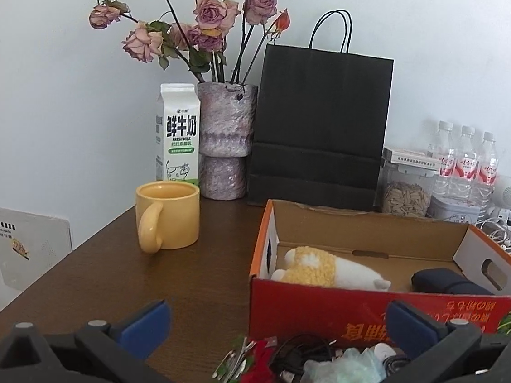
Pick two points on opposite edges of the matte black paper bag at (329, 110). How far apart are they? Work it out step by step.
Physical span ≈ 25.0 cm
Edges: (257, 101), (386, 118)
Apparent span = sqrt((386 - 257)^2 + (118 - 101)^2) = 130 px
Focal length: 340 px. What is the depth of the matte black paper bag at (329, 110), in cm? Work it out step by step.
Distance from the camera = focal length * physical span / apparent span = 340 * 25.0 / 130 = 65.4 cm
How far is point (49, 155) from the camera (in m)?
0.813
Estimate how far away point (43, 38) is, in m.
0.697
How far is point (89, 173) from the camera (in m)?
0.820
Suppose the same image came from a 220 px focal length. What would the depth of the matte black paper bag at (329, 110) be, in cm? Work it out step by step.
Distance from the camera = focal length * physical span / apparent span = 220 * 25.0 / 130 = 42.3 cm
